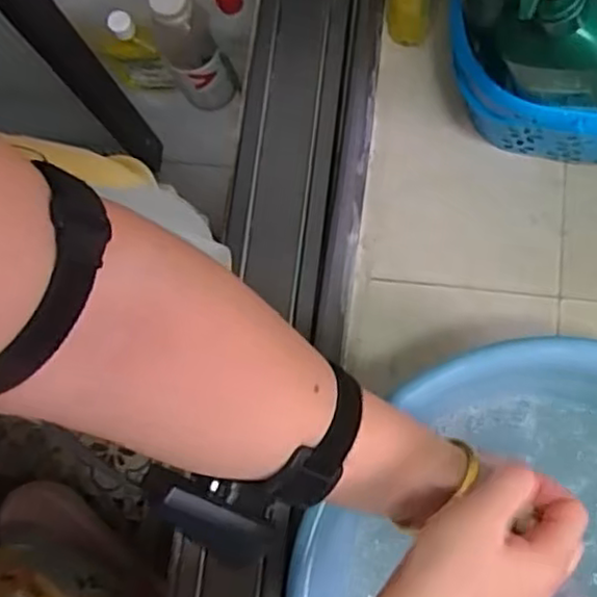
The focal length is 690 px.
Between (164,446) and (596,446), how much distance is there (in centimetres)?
34.8

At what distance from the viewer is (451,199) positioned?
0.59 meters

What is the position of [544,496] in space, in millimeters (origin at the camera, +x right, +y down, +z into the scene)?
(132, 106, 356)

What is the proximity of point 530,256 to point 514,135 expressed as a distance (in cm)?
10.4

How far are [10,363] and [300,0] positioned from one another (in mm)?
517

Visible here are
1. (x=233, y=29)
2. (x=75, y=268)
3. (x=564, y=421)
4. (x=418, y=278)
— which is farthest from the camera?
(x=233, y=29)

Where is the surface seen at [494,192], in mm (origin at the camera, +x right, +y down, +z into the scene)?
(173, -93, 593)

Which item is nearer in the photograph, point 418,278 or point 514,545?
point 514,545

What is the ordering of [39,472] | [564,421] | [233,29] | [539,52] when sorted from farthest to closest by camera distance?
[39,472] → [233,29] → [564,421] → [539,52]

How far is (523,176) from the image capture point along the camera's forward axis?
598mm

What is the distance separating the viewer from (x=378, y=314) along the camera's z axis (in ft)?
1.95

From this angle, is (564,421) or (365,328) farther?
(365,328)

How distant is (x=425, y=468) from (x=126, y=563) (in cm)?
47.2

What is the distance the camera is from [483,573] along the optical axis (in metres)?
0.31

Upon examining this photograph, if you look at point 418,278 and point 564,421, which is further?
point 418,278

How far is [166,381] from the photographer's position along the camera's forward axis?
27.6 cm

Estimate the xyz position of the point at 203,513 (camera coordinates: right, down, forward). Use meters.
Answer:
(-0.044, 0.103, 0.336)

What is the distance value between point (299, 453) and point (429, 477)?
9.3 centimetres

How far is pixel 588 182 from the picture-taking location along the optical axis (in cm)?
59.4

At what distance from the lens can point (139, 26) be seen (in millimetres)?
771

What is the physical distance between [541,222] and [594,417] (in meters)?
0.18

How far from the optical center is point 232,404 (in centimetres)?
29.1

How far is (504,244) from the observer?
1.917 feet
